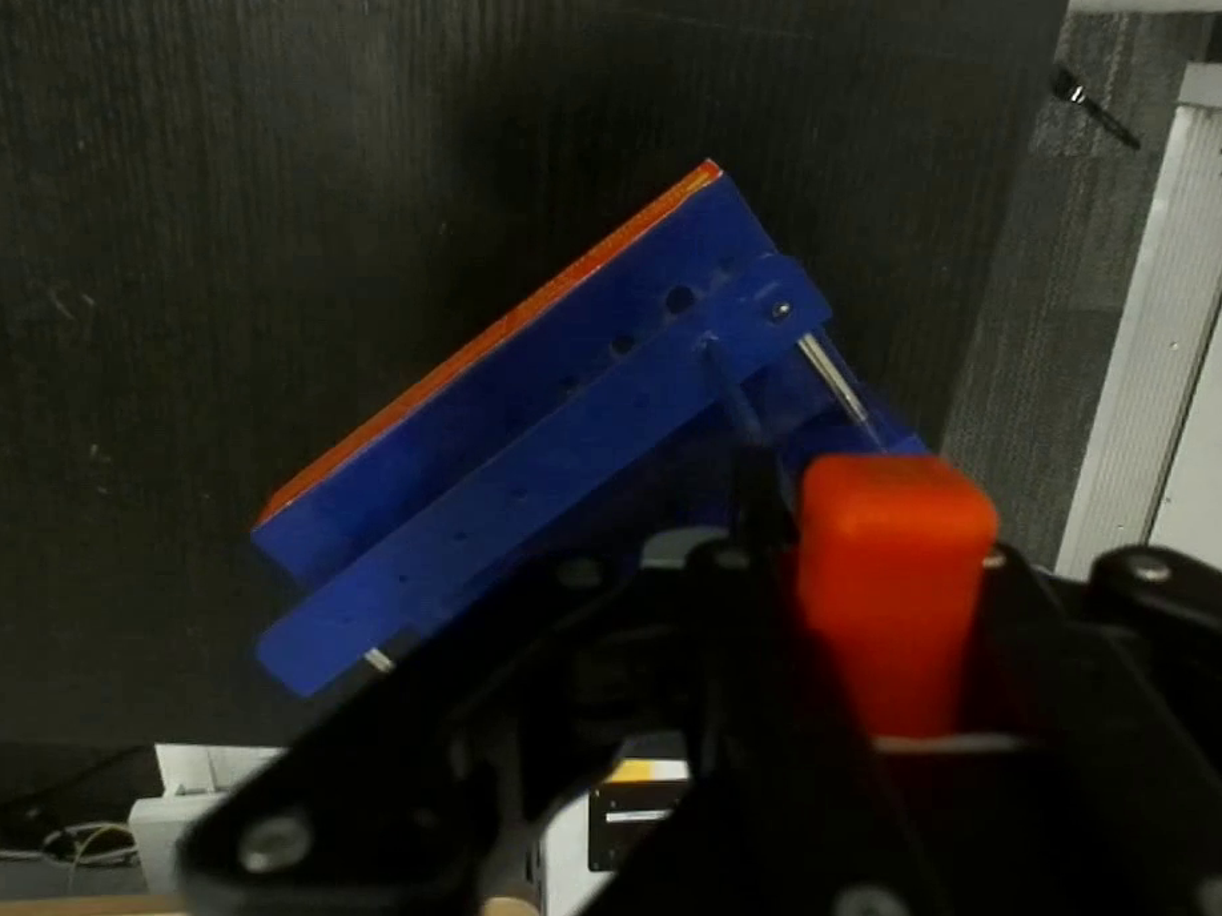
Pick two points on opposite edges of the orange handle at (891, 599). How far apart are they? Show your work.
Physical size ~ 2.1 cm
Edges: (796, 595), (979, 603)
Apparent size = sqrt((979 - 796)**2 + (603 - 595)**2) = 183 px
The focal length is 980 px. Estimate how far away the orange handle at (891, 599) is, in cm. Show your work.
Depth = focal length * physical size / apparent size = 980 * 2.1 / 183 = 11.2 cm
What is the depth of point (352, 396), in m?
0.307
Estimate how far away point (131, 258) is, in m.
0.287
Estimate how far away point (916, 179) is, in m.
0.287
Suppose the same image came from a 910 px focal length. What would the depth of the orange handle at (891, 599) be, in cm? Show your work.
Depth = focal length * physical size / apparent size = 910 * 2.1 / 183 = 10.4 cm
